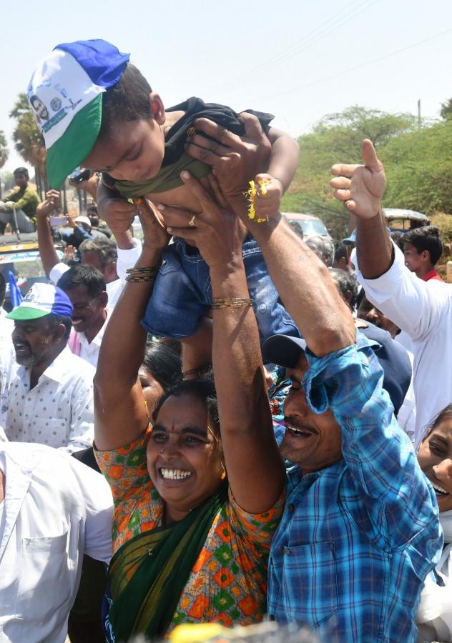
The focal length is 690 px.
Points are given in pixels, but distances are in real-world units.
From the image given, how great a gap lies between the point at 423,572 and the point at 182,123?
1.44 m

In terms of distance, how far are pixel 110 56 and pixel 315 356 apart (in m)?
1.03

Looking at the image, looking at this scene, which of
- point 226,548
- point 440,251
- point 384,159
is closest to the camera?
point 226,548

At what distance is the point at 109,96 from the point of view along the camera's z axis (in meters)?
1.96

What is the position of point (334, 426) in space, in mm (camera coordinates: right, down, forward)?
(299, 291, 1918)

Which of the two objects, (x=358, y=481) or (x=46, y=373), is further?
(x=46, y=373)

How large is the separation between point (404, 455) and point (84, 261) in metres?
5.15

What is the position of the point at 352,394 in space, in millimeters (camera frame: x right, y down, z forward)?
(300, 174, 1652)

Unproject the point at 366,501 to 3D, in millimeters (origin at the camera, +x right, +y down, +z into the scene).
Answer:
(356, 456, 1760)

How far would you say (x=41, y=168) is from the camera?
49188mm

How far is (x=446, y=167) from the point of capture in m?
24.8

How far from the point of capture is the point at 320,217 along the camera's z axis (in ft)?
107

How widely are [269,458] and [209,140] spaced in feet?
3.03

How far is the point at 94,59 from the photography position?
192 centimetres

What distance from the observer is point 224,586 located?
2.01m

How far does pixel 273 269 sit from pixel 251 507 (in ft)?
2.19

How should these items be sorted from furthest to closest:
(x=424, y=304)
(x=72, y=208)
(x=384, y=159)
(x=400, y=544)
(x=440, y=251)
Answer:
(x=72, y=208), (x=384, y=159), (x=440, y=251), (x=424, y=304), (x=400, y=544)

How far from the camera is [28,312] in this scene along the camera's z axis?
410 cm

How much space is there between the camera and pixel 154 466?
7.47ft

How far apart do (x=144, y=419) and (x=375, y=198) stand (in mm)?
1098

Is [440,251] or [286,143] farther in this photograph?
[440,251]

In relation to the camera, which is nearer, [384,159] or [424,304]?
[424,304]

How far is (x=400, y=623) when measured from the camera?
171 cm
